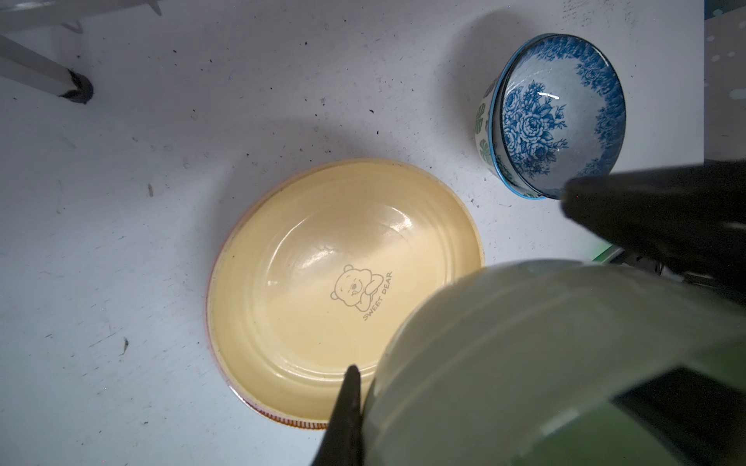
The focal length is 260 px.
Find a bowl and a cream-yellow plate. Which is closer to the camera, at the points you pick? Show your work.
Bowl: pixel (553, 110), depth ≈ 24.8 cm
Cream-yellow plate: pixel (361, 235), depth ≈ 19.7 cm
Depths: 19.7 < 24.8
Closer: cream-yellow plate
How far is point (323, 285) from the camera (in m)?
0.20
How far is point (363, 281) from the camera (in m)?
0.21
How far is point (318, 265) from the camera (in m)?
0.19
